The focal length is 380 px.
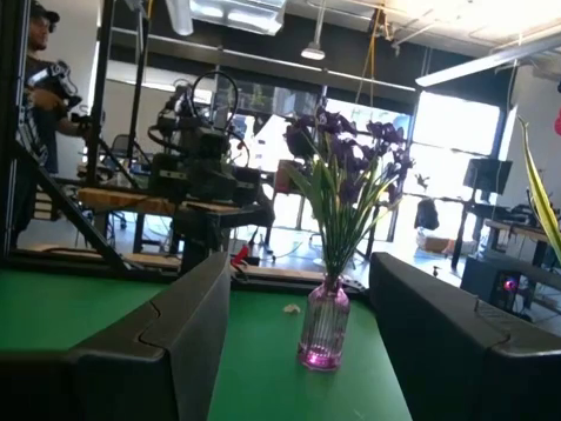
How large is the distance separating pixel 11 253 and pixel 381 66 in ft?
15.010

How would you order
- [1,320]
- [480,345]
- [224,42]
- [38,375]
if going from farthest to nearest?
[224,42] → [1,320] → [480,345] → [38,375]

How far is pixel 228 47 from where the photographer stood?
435.3 cm

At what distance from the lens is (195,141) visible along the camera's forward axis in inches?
24.18

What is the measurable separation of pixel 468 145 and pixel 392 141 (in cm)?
471.1

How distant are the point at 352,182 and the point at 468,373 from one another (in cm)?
40.3

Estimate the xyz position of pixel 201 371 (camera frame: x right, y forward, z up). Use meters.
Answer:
(-0.015, 0.073, -0.031)

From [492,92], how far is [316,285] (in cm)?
469.8

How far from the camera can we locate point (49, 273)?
71.8cm

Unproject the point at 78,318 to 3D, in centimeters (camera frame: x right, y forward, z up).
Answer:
(-29.6, 55.2, -15.7)

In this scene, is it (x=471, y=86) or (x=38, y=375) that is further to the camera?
(x=471, y=86)

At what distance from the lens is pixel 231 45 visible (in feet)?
14.284

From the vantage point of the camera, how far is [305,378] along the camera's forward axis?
0.490 metres

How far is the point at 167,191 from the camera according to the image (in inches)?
22.50

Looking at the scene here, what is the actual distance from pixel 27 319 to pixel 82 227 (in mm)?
238

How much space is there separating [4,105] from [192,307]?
2.473 feet

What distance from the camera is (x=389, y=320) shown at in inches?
3.78

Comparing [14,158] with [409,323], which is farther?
[14,158]

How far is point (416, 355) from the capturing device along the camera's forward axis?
84mm

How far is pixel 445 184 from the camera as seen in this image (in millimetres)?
4641

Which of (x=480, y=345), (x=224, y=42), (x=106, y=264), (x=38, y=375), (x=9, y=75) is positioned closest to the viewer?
(x=38, y=375)

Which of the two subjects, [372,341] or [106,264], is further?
[106,264]

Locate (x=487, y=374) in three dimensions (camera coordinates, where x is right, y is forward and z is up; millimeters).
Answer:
(33, 62, -27)
